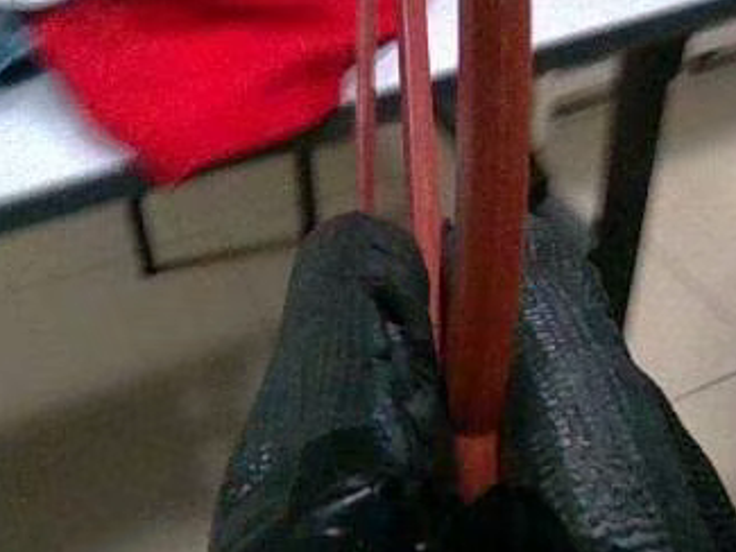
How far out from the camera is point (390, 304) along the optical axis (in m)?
0.071

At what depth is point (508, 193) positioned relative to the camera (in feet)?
0.200

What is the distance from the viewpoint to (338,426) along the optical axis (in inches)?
2.42

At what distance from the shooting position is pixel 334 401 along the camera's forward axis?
63 millimetres

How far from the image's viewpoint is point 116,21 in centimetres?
37.7

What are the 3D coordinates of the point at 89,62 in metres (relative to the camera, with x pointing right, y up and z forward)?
(-0.112, 0.085, 0.356)

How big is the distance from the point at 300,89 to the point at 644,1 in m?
0.193

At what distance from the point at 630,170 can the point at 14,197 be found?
1.229ft

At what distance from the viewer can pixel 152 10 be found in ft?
1.270

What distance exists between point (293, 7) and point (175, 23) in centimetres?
5.2

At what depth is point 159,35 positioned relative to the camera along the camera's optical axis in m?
0.378

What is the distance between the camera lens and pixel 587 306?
0.072 meters

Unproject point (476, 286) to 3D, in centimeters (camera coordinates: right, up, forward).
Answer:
(0.7, -0.1, 6.4)

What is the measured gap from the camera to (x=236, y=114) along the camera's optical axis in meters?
0.341

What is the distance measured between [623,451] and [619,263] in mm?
583

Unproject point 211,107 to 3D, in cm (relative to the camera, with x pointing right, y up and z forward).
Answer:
(-6.0, 6.4, 34.2)

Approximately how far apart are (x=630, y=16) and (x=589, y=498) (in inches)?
15.97
